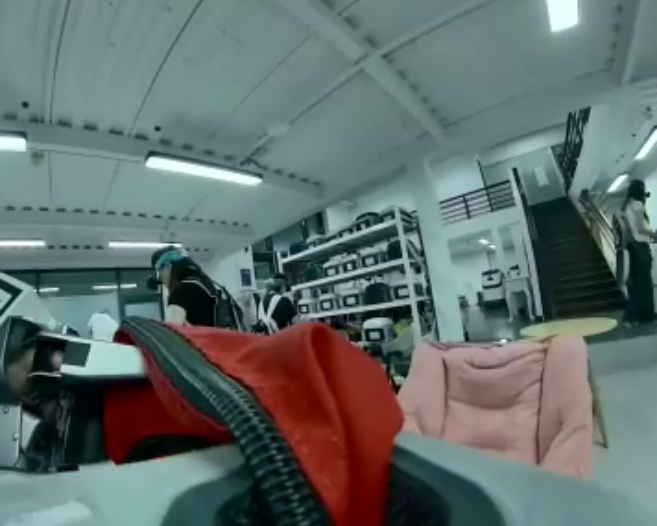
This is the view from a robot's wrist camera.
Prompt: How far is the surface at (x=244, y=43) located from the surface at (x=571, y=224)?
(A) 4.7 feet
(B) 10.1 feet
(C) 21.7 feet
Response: (C)

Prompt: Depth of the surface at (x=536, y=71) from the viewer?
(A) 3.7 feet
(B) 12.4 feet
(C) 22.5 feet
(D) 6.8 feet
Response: (D)

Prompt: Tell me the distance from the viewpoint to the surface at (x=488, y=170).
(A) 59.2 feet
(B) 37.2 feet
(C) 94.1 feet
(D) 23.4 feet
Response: (D)

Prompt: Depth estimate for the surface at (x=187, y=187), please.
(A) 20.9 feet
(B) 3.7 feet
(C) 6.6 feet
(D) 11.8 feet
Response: (D)

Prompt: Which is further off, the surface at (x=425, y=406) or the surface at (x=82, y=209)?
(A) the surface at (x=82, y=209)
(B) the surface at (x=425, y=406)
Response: (A)

